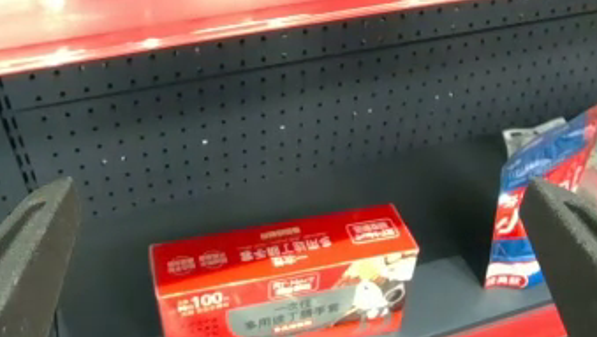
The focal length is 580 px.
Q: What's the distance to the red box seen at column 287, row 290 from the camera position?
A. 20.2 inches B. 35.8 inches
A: A
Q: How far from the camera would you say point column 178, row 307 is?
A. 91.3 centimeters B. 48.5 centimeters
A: B
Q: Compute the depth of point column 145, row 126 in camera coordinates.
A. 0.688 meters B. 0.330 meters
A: A
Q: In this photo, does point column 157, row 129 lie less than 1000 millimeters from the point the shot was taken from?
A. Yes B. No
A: A
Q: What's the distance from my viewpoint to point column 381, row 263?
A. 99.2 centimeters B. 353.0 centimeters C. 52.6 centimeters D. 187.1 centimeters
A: C
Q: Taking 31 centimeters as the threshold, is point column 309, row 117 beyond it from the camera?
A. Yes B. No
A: A
